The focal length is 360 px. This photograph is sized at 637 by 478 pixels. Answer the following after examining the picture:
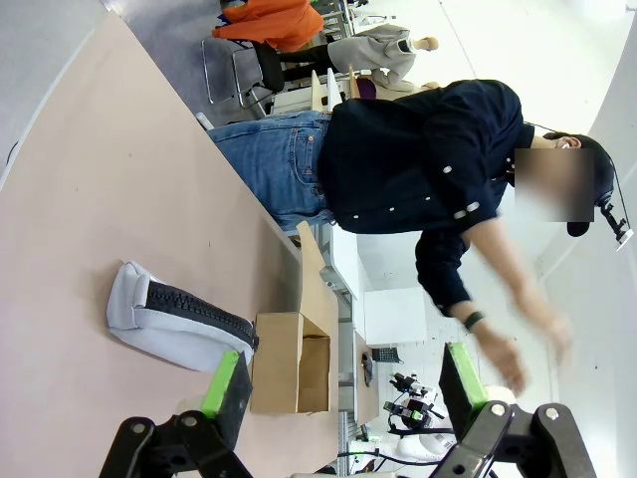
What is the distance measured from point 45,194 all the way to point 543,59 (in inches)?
119.84

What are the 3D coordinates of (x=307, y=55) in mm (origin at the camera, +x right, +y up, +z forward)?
(-112, 1773, 3065)

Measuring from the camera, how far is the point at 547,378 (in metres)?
2.878

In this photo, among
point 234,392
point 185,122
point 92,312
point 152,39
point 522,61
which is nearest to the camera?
point 234,392

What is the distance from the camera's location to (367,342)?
8.090 ft

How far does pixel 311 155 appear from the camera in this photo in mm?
805

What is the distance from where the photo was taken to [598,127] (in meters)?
2.053

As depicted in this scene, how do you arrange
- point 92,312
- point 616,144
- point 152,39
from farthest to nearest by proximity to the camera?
1. point 616,144
2. point 152,39
3. point 92,312

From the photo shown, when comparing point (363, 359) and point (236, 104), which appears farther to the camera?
point (236, 104)

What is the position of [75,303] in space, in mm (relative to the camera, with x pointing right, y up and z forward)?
(-225, -54, 277)

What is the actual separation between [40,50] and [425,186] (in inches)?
53.69

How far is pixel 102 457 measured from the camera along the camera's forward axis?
0.262 metres

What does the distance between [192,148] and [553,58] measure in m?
2.826

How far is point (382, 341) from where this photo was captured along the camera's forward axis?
2.438 metres

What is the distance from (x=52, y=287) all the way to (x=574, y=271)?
322.2 cm

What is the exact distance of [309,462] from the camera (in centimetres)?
82.1

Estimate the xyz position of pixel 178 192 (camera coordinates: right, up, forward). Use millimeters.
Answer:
(-190, 70, 459)

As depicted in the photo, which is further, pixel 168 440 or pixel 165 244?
pixel 165 244

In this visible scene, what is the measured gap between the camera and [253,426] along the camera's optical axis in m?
0.578

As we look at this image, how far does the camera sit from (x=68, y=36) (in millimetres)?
983

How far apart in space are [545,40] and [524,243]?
1.805 metres

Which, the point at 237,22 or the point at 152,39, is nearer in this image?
the point at 152,39

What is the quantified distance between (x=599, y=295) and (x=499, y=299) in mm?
1302
